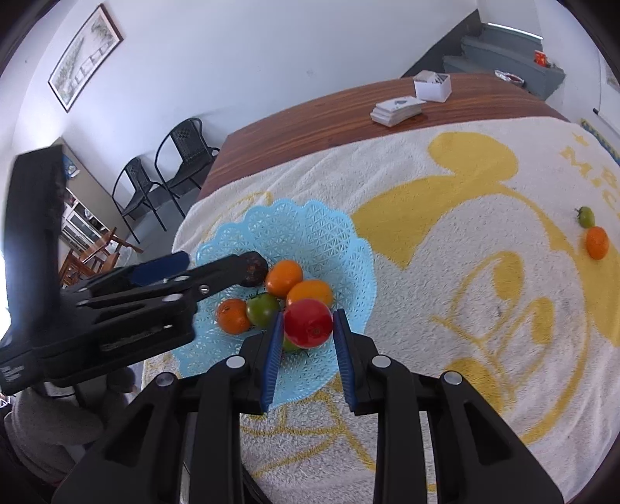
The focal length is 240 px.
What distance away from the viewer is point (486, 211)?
219 millimetres

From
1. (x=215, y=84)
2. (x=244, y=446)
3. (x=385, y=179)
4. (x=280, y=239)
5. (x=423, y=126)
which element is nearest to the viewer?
(x=244, y=446)

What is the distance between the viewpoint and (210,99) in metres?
1.55

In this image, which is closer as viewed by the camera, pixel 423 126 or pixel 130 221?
pixel 423 126

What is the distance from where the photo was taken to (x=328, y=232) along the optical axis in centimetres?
23.9

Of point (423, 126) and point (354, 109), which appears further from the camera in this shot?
point (354, 109)

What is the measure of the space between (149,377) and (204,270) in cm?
26.6

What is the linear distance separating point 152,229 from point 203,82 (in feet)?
5.36

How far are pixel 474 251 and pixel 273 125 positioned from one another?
59.5 centimetres

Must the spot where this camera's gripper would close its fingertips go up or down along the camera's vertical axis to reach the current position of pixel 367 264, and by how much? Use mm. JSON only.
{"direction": "up", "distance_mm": 30}

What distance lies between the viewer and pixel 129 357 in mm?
74

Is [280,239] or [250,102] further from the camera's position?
[250,102]

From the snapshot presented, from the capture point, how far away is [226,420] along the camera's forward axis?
1.93 inches

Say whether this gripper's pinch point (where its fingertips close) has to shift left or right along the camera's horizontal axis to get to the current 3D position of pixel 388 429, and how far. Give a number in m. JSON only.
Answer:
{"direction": "right", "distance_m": 0.019}

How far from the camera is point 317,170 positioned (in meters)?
0.36

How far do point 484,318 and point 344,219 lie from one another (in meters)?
0.16

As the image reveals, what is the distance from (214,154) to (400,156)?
1997 mm

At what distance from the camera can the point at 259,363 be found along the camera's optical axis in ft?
0.26

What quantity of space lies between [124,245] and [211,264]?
8.408 ft

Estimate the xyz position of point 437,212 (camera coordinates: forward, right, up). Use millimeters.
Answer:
(244, 150, 51)

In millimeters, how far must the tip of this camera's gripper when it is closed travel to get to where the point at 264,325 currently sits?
102

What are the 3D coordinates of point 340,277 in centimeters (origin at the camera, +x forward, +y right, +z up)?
(22.7, 3.1, -2.0)

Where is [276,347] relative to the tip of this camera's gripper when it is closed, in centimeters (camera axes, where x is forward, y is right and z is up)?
(-3.6, -1.4, -0.1)

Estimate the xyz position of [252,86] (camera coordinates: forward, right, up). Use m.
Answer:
(1.501, -0.436, 1.335)

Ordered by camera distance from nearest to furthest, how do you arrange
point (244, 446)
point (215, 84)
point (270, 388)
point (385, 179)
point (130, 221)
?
point (270, 388), point (244, 446), point (385, 179), point (215, 84), point (130, 221)

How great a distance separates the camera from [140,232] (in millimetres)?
2342

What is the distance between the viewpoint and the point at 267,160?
0.46 meters
